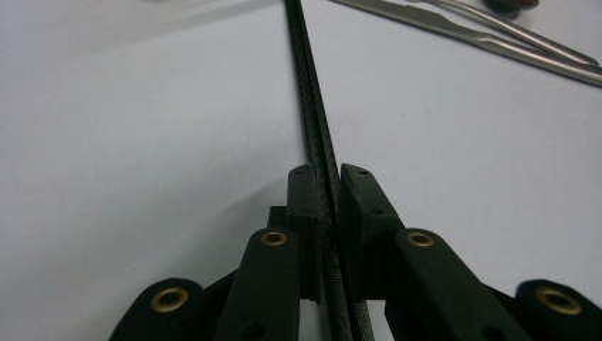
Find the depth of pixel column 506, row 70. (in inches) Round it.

8 in

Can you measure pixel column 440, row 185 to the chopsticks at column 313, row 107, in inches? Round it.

3 in

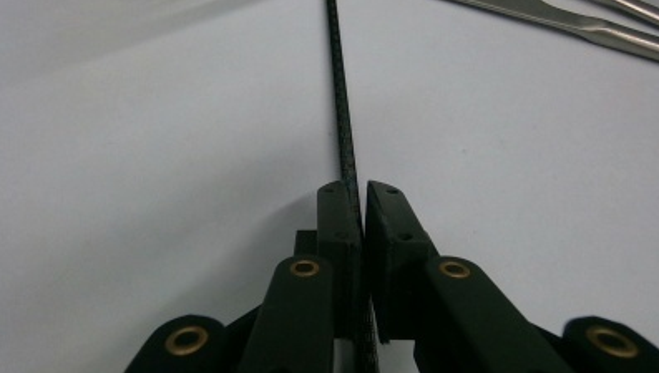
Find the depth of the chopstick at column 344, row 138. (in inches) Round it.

5 in

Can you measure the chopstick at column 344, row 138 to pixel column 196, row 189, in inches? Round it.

2 in

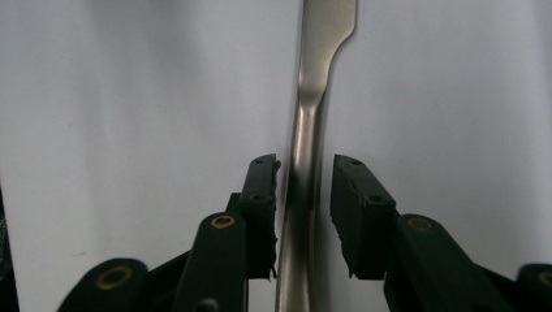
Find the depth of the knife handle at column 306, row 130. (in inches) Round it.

4 in

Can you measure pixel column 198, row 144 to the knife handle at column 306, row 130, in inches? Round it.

2 in

